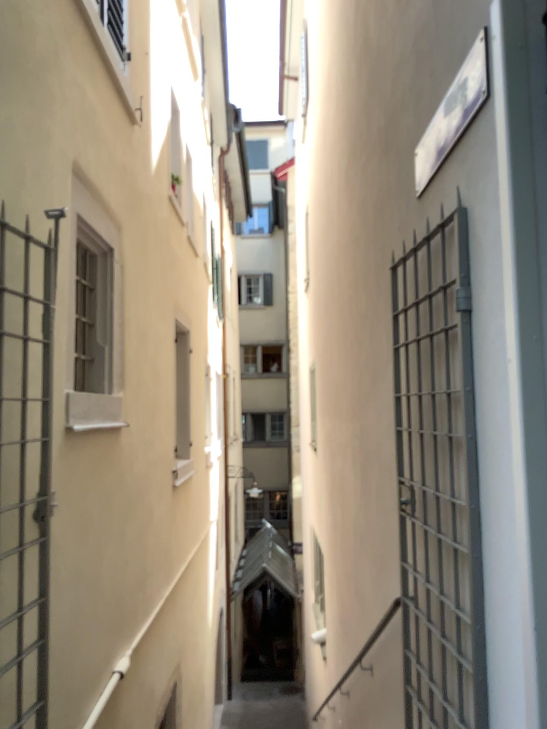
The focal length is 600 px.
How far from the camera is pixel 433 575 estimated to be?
2.30 meters

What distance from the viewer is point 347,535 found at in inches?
183

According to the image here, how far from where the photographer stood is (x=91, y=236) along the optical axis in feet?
11.3

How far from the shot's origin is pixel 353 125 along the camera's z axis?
4289 mm

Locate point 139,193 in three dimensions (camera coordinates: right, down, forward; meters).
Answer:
(-1.02, -1.27, 4.53)

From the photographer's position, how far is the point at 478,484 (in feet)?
6.14

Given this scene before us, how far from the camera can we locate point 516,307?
1.57 m

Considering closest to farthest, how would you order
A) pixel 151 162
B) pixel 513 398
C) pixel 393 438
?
pixel 513 398, pixel 393 438, pixel 151 162

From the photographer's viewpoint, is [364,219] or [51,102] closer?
[51,102]

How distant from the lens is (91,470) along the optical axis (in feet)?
10.9

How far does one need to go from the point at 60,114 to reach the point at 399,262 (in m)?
1.72

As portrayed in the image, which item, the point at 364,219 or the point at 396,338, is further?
the point at 364,219

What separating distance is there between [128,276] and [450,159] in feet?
9.08

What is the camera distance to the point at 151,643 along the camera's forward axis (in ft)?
15.2

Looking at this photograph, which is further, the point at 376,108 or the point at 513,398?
the point at 376,108

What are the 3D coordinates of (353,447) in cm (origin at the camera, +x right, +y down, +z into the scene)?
(58, 63, 447)

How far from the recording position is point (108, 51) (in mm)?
3584

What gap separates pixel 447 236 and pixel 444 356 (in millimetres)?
425

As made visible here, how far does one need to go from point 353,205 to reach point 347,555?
2630 millimetres

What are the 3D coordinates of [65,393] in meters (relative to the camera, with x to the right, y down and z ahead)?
(-0.99, 0.14, 2.84)

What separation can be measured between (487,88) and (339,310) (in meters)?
3.25

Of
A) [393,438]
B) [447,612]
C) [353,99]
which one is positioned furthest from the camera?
[353,99]

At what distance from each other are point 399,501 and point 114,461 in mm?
1796
